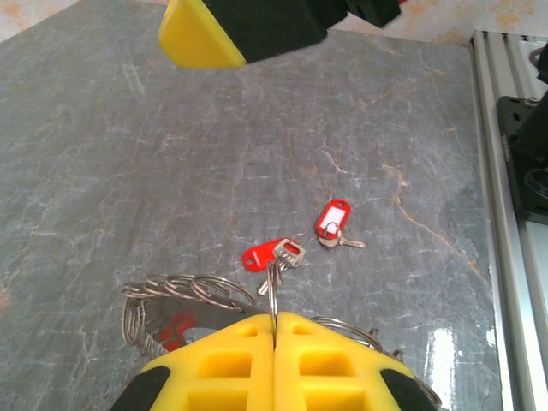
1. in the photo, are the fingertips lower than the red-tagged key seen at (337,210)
yes
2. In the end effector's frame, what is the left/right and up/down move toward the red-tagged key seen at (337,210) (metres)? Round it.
0.06 m to the right / 0.07 m down
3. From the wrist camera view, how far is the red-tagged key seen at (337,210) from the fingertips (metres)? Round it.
0.23 m
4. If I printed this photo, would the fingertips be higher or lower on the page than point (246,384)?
higher
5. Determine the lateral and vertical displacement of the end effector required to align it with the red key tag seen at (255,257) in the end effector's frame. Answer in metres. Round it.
0.02 m to the left / 0.09 m down
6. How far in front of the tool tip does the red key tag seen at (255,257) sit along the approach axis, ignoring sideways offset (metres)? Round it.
0.16 m
